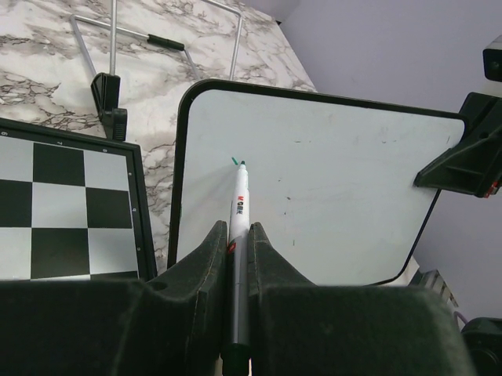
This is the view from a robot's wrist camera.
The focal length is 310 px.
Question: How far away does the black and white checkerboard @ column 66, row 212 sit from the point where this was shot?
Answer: Approx. 22.6 cm.

